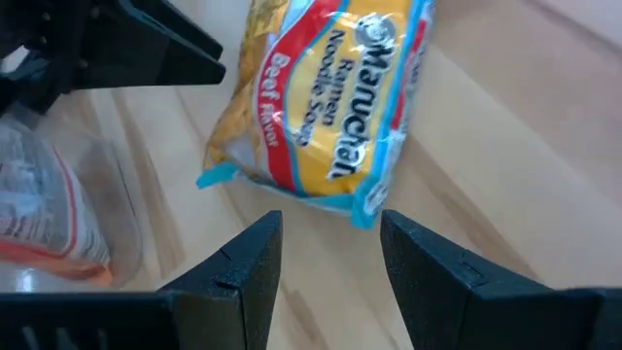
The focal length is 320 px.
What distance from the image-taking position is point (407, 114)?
175 millimetres

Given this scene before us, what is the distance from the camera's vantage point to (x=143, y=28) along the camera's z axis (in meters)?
0.150

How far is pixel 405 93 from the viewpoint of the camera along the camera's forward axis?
0.560 ft

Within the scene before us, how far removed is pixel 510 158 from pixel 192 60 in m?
0.173

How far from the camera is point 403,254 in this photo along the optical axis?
0.289 ft

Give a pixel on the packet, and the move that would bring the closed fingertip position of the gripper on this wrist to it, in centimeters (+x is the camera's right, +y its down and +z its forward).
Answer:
(326, 107), offset (-0.1, -5.3, 5.6)

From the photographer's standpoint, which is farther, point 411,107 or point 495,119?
point 411,107

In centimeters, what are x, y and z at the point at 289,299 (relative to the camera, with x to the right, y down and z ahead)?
(-1.2, 7.7, 19.3)

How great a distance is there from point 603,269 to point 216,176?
0.201 m

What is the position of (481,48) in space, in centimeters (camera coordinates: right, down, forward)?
(9.6, -7.0, 17.3)

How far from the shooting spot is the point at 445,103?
0.576ft

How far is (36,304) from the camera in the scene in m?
0.033

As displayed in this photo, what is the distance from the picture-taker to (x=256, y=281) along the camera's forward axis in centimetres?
6.6

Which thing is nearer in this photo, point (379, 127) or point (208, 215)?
point (379, 127)

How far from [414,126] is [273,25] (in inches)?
3.87

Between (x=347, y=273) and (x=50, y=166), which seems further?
(x=50, y=166)

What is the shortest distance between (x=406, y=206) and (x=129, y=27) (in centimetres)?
16.6

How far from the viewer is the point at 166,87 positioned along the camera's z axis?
0.944ft
